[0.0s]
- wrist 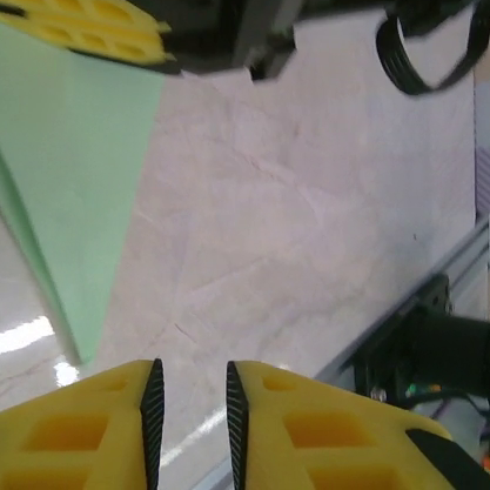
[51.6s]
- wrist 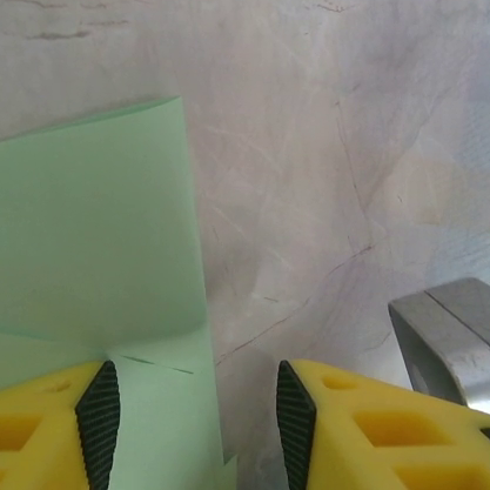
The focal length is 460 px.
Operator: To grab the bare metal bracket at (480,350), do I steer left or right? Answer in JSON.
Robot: {"answer": "right"}
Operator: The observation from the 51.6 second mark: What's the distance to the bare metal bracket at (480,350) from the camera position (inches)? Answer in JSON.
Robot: {"answer_in": 3.4}
